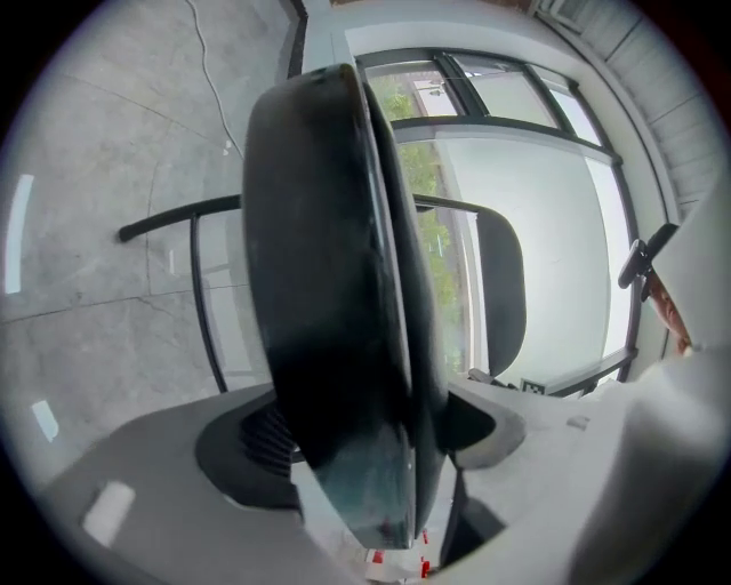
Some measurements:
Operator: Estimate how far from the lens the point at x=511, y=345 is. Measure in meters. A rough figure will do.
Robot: 0.41
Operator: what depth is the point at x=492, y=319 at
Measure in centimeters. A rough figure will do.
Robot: 42
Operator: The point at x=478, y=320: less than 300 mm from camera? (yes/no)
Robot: no
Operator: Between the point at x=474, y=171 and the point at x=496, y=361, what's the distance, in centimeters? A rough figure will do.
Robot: 96
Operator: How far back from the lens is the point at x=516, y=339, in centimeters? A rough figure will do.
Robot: 40
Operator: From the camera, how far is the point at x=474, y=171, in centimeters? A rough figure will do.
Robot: 75
